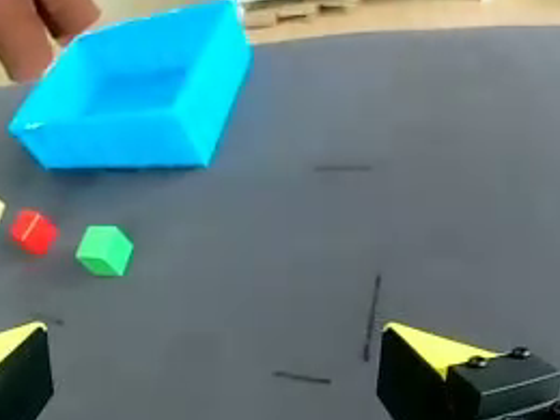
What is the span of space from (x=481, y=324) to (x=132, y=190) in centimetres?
31.9

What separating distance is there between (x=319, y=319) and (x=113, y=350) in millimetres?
155

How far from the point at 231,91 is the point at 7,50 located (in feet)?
2.986

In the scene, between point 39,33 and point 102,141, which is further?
point 39,33

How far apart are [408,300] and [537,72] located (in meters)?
0.241

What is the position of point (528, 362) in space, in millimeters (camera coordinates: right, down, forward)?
(50, 31, 77)

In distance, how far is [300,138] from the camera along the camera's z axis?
15.18 inches

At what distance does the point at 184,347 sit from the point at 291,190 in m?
0.144

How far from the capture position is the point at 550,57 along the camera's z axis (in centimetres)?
35.0

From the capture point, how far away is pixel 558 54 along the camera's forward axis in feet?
1.146

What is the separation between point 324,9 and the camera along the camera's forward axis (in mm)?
1806

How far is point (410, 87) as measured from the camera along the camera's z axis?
0.382 m

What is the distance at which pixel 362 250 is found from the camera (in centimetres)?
30.5

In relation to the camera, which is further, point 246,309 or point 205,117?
point 205,117

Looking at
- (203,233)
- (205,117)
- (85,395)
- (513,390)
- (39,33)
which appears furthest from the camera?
(39,33)

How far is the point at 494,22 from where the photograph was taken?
143.4cm

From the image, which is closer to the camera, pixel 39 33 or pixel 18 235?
pixel 18 235

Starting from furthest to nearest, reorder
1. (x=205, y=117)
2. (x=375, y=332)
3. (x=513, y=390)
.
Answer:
(x=205, y=117), (x=375, y=332), (x=513, y=390)

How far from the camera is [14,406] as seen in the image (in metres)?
0.083

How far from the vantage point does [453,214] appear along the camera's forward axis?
0.980ft

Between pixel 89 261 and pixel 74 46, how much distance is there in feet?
0.972

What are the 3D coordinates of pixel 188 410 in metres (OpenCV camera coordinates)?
(-0.056, 0.131, 0.271)

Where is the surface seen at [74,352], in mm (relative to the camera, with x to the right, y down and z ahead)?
(-158, 115, 322)
